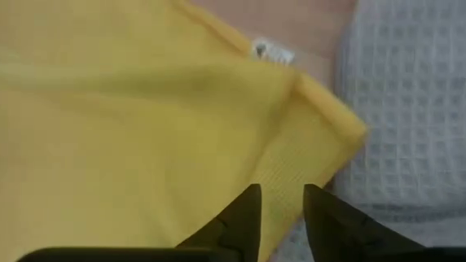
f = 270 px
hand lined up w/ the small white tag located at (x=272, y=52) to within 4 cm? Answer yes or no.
no
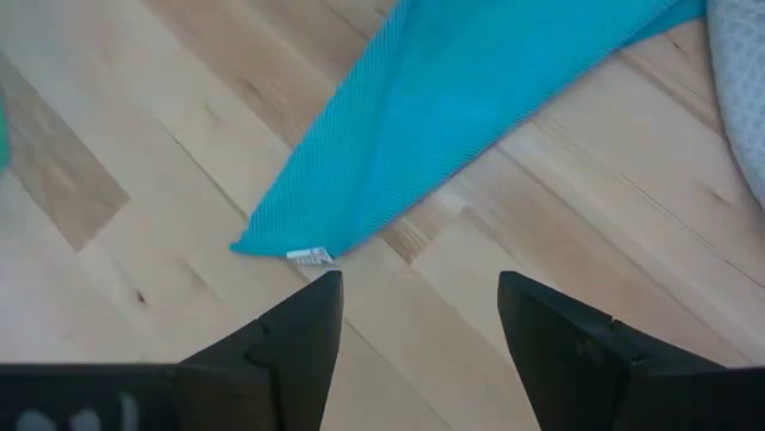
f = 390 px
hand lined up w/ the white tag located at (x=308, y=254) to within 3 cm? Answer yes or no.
no
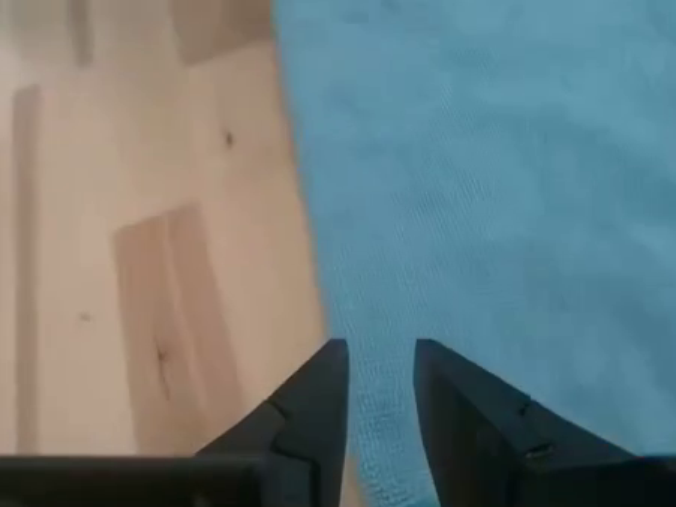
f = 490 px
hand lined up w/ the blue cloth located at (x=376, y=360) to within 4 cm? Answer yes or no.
yes
